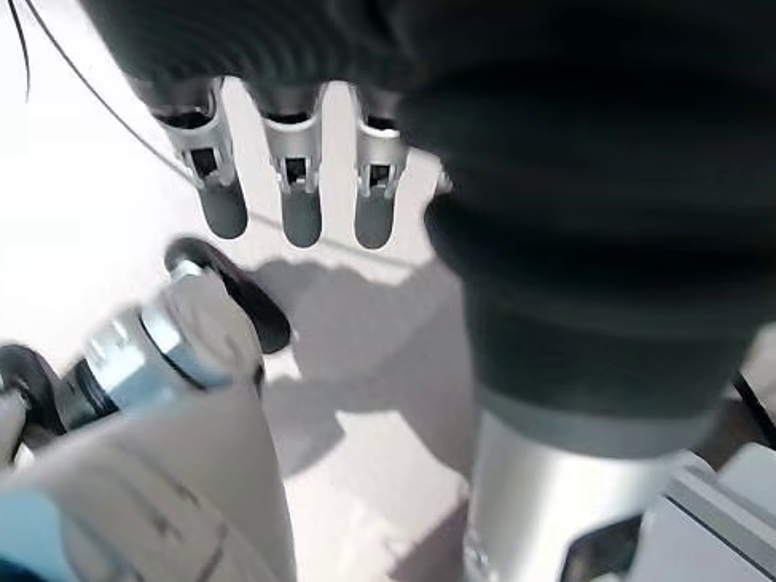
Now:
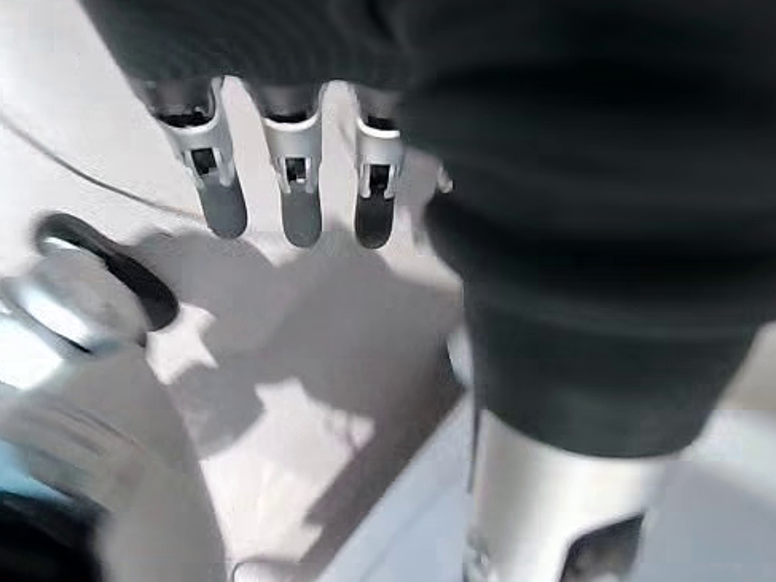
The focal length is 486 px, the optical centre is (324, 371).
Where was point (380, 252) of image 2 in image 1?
hidden
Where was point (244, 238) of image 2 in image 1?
[363, 270]
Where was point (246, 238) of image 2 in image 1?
[364, 270]
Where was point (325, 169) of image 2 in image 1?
hidden
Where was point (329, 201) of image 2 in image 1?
hidden
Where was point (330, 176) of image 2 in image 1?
hidden
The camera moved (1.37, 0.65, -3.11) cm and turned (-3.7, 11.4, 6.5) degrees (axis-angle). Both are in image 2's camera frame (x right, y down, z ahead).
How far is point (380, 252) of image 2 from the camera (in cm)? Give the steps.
Same point in image 1: hidden, so can't triangulate
Depth: about 71.3 cm
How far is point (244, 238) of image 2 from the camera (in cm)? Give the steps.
Same point in image 1: (363, 270)
Lens distortion: small
Corrected for the turn = (363, 270) rotated by (3.7, -11.4, -6.5) degrees = (252, 238)
Disparity in x = 252 - 244 = 8 px, too small to triangulate
Depth: about 65.3 cm
